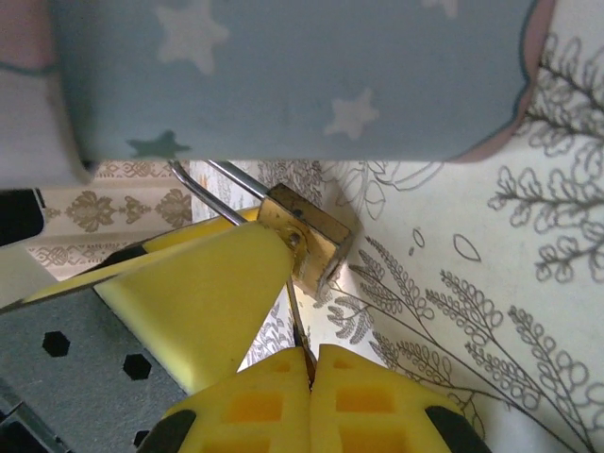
Prompt: What depth would a depth sensor at the camera report for the spot at pixel column 568, row 410?
Response: about 5.1 centimeters

Prompt: Measure the straight-line distance from the spot at pixel column 343, row 130 to the spot at pixel column 240, row 238.
Response: about 4.9 centimeters

Prompt: What's the distance from my viewpoint to the spot at pixel column 133, row 176?
Response: about 62.4 centimeters

Prompt: please estimate depth for the spot at pixel column 240, row 238
Response: about 9.4 centimeters

Prompt: Judge whether the spot at pixel column 514, row 51 lies more than 4 centimeters away from the camera.
Response: yes

Prompt: what's the real distance the spot at pixel column 331, row 224 to the spot at pixel column 514, row 51
Response: about 5.8 centimeters

